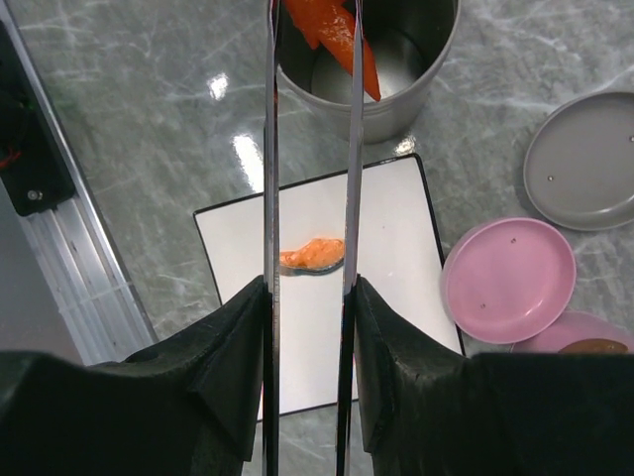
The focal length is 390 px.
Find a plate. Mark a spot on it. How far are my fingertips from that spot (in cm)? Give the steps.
Where the fingertips would meet: pixel (310, 284), depth ≈ 14.9 cm
Plate: pixel (509, 273), depth ≈ 34.8 cm
Ahead = object depth - fingertip depth = 34.8 - 14.9 = 19.9 cm
Right of the fingertips ≈ 17.1 cm
Down from the fingertips ≈ 1.5 cm
Straight-line distance = sqrt(ahead^2 + right^2 + down^2) = sqrt(19.9^2 + 17.1^2 + 1.5^2) = 26.3 cm
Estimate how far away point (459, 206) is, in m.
0.356
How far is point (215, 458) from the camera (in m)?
0.079
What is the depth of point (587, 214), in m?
0.336
